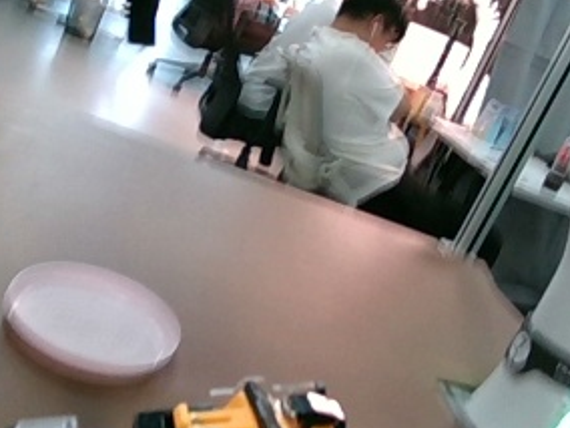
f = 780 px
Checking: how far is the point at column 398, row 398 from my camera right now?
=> About 950 millimeters from the camera.
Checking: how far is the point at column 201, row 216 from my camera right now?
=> About 1228 millimeters from the camera.
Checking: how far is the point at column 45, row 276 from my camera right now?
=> About 826 millimeters from the camera.
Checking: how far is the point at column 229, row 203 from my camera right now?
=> About 1328 millimeters from the camera.
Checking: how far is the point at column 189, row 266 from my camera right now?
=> About 1042 millimeters from the camera.
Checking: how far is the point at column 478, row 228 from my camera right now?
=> About 1653 millimeters from the camera.
